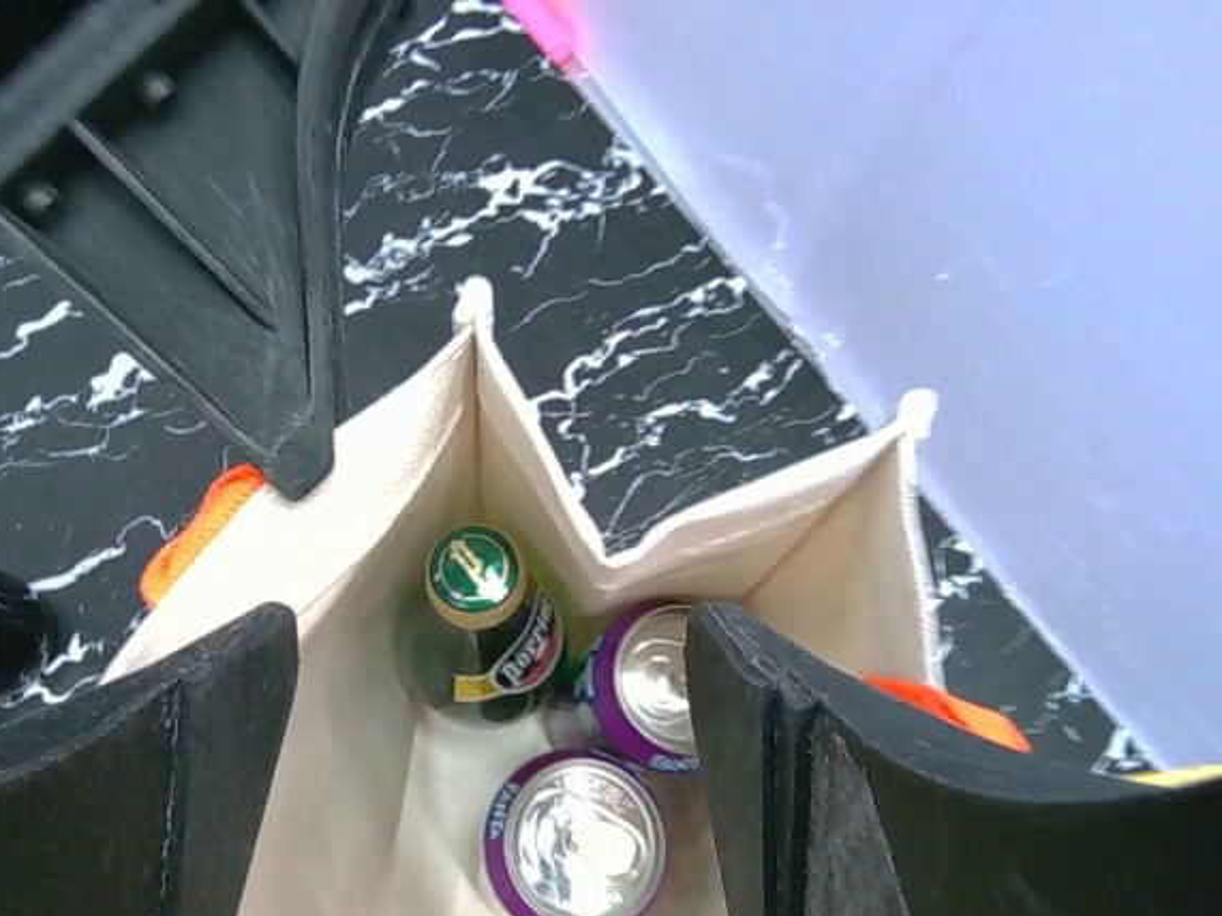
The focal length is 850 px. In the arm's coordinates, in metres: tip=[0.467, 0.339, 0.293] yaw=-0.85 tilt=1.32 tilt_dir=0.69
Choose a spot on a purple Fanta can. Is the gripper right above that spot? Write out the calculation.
Purple Fanta can: at (572, 861)
Where the gripper would land: (444, 801)
Gap right in the image: about 0.040 m
Gap up in the image: about -0.032 m
Image right, in the arm's axes = (cos(yaw), sin(yaw)) = (cos(-0.85), sin(-0.85)) = (0.660, -0.751)
Image up, in the arm's axes = (-sin(yaw), cos(yaw)) = (0.751, 0.660)
Move = gap right * image right + gap up * image up = 0.040 * (0.660, -0.751) + (-0.032) * (0.751, 0.660) = (0.002, -0.051) m
Target = tip + move = (0.467, 0.339) + (0.002, -0.051) = (0.469, 0.288) m
Distance to move = sqrt(0.002^2 + (-0.051)^2) = 0.051 m
Lined up (within 0.02 m)? 0.051 >= 0.02, so no
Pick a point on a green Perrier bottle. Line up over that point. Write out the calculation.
Green Perrier bottle: at (506, 668)
Where the gripper would land: (444, 801)
Gap right in the image: about 0.015 m
Gap up in the image: about 0.028 m
Image right, in the arm's axes = (cos(yaw), sin(yaw)) = (cos(-0.85), sin(-0.85)) = (0.660, -0.751)
Image up, in the arm's axes = (-sin(yaw), cos(yaw)) = (0.751, 0.660)
Move = gap right * image right + gap up * image up = 0.015 * (0.660, -0.751) + 0.028 * (0.751, 0.660) = (0.031, 0.007) m
Target = tip + move = (0.467, 0.339) + (0.031, 0.007) = (0.498, 0.346) m
Distance to move = sqrt(0.031^2 + 0.007^2) = 0.032 m
Already lined up (within 0.02 m)? 0.032 >= 0.02, so no
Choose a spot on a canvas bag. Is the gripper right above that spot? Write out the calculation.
Canvas bag: at (401, 771)
Where the gripper would land: (444, 801)
Gap right in the image: about -0.021 m
Gap up in the image: about 0.011 m
Image right, in the arm's axes = (cos(yaw), sin(yaw)) = (cos(-0.85), sin(-0.85)) = (0.660, -0.751)
Image up, in the arm's axes = (-sin(yaw), cos(yaw)) = (0.751, 0.660)
Move = gap right * image right + gap up * image up = -0.021 * (0.660, -0.751) + 0.011 * (0.751, 0.660) = (-0.006, 0.023) m
Target = tip + move = (0.467, 0.339) + (-0.006, 0.023) = (0.461, 0.362) m
Distance to move = sqrt((-0.006)^2 + 0.023^2) = 0.024 m
Lined up (within 0.02 m)? 0.024 >= 0.02, so no
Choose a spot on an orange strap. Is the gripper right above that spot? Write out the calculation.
Orange strap: at (234, 486)
Where the gripper would land: (444, 801)
Gap right in the image: about -0.056 m
Gap up in the image: about 0.038 m
Image right, in the arm's axes = (cos(yaw), sin(yaw)) = (cos(-0.85), sin(-0.85)) = (0.660, -0.751)
Image up, in the arm's axes = (-sin(yaw), cos(yaw)) = (0.751, 0.660)
Move = gap right * image right + gap up * image up = -0.056 * (0.660, -0.751) + 0.038 * (0.751, 0.660) = (-0.008, 0.067) m
Target = tip + move = (0.467, 0.339) + (-0.008, 0.067) = (0.459, 0.406) m
Distance to move = sqrt((-0.008)^2 + 0.067^2) = 0.067 m
Lined up (within 0.02 m)? 0.067 >= 0.02, so no
